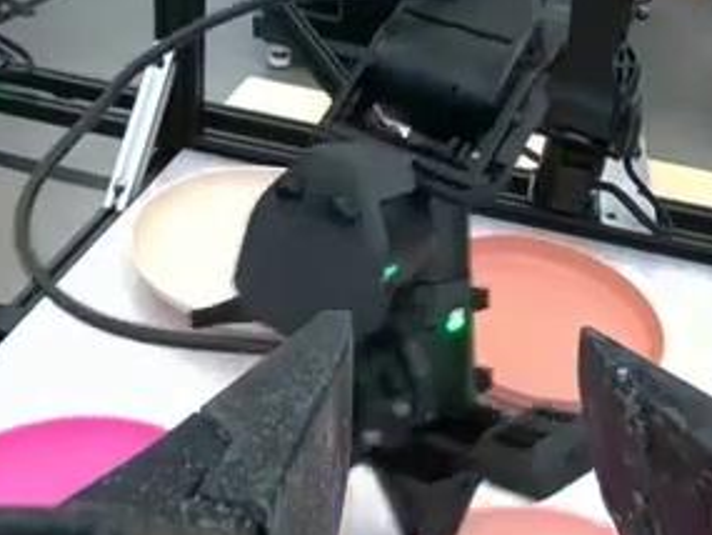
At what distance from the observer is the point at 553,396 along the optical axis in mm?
539

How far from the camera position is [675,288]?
2.161ft

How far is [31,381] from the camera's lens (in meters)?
0.51

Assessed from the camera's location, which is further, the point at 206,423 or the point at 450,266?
the point at 450,266

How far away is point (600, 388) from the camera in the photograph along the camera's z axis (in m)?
0.10

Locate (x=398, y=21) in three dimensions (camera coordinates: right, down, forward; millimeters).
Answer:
(19, -111, 356)

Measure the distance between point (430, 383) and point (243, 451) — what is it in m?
0.29

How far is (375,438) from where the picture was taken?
1.211ft

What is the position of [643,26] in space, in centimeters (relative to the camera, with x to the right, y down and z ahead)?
(132.7, -111.2, 362.0)

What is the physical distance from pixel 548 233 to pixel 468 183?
1.273 ft

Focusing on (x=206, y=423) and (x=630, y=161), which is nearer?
(x=206, y=423)

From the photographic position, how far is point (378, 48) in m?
0.35

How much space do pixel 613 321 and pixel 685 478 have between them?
1.815 ft

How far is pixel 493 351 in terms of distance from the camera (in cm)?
56.9

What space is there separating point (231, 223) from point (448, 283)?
334 millimetres

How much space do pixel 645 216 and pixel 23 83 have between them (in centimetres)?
61.6

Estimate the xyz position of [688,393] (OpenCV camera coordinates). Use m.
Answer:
(0.033, 0.012, 0.080)

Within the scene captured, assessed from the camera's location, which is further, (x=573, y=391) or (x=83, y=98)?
(x=83, y=98)

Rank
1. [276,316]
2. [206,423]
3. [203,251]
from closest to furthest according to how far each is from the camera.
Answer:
[206,423], [276,316], [203,251]

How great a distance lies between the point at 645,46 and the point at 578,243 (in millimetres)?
3086

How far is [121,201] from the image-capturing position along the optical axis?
681mm

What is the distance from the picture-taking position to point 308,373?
3.40 inches

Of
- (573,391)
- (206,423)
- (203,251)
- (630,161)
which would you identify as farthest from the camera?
(630,161)
